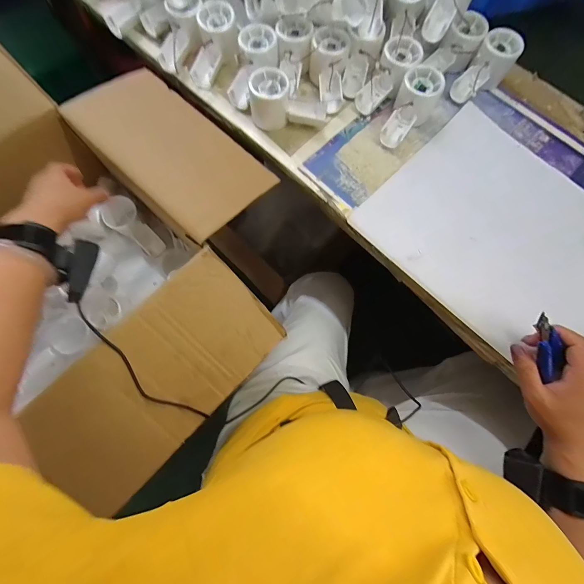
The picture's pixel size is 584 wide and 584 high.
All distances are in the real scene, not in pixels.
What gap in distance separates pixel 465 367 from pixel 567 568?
0.433 m

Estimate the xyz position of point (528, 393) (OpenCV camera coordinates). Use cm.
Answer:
(26.2, 11.3, 33.6)

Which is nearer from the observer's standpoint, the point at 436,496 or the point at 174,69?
the point at 436,496

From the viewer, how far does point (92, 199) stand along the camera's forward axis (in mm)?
376

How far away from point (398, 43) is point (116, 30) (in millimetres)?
461

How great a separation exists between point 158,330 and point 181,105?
37.4cm

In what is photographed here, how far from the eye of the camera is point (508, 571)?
174 mm

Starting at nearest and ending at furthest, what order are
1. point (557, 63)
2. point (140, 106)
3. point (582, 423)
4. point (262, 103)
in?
point (582, 423)
point (262, 103)
point (140, 106)
point (557, 63)

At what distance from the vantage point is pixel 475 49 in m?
0.469

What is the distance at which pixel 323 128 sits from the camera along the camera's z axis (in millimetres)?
472

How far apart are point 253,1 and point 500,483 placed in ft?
2.239

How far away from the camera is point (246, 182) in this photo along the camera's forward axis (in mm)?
463

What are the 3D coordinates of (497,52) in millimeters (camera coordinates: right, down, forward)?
(312, -363, 459)

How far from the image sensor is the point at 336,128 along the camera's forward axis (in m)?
0.474

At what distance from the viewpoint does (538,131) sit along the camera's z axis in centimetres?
48.7

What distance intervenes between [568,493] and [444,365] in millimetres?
330

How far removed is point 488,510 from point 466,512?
2.5 cm

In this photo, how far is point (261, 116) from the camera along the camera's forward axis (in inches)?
17.68

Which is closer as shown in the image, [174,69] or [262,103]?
[262,103]

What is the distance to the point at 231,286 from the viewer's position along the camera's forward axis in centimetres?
39.9

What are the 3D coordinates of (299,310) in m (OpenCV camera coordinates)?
(0.015, 0.038, 0.608)

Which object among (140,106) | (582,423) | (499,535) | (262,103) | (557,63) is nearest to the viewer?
(499,535)

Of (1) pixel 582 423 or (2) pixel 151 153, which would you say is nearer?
(1) pixel 582 423
